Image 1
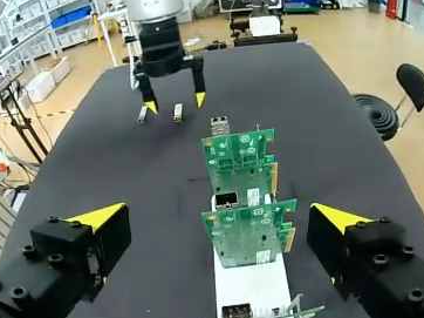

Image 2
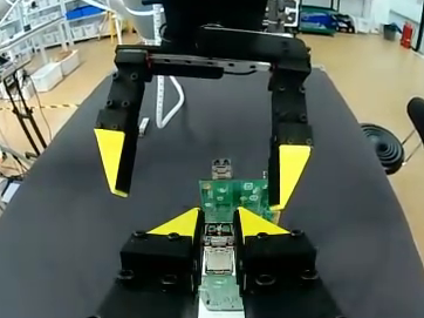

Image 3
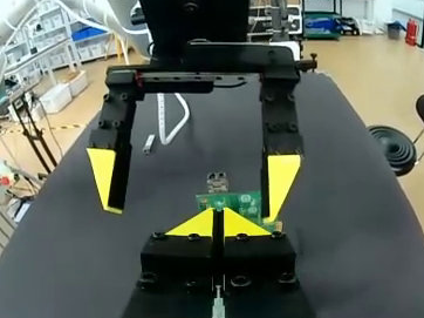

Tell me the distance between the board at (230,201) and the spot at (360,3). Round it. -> 4.5 metres.
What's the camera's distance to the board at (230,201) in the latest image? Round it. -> 0.2 metres.
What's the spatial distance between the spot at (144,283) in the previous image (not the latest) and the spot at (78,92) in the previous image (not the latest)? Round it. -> 2.8 metres.
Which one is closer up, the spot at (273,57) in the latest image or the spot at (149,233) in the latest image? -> The spot at (273,57) in the latest image.
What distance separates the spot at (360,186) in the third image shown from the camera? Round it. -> 0.3 metres.
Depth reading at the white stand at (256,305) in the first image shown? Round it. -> 0.2 metres.
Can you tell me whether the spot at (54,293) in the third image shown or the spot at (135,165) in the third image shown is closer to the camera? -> The spot at (54,293) in the third image shown.
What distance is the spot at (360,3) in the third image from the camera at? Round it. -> 3.0 metres.
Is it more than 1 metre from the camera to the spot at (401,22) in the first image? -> Yes.
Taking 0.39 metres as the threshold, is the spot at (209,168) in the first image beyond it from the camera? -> No.
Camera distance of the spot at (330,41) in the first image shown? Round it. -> 2.3 metres.
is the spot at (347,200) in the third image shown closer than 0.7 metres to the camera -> Yes.
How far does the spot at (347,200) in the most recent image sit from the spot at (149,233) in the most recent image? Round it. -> 0.3 metres.
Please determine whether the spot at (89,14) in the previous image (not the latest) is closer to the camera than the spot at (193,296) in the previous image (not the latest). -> No.
